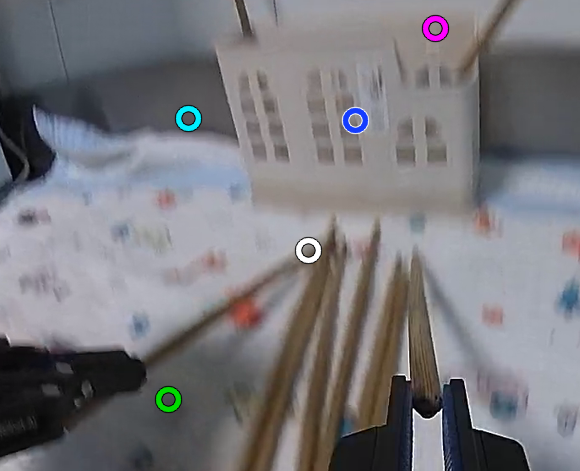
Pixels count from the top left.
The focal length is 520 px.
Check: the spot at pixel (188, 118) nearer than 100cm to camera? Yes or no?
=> Yes.
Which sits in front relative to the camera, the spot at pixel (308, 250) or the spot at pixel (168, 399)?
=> spot at pixel (168, 399)
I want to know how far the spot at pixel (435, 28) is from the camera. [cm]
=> 35.4
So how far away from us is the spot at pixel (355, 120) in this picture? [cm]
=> 36.1
